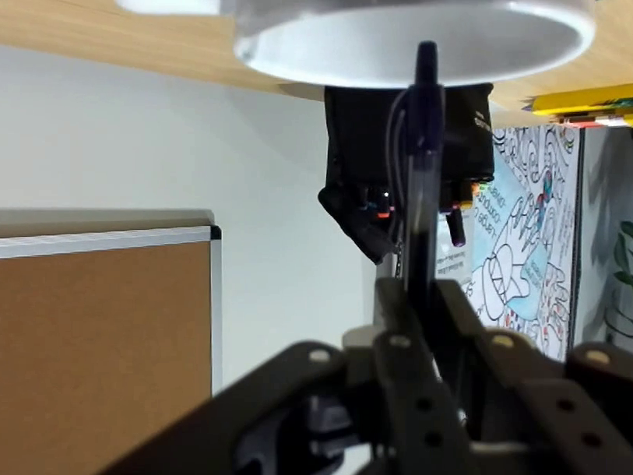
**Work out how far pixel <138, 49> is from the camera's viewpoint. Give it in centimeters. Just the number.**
52.1

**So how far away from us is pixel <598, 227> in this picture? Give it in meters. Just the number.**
2.182

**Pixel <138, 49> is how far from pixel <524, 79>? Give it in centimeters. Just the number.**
42.2

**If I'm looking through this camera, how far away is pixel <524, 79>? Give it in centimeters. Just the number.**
66.0

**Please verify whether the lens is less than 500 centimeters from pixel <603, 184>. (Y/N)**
Y

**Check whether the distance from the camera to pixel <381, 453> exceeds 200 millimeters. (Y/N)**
N

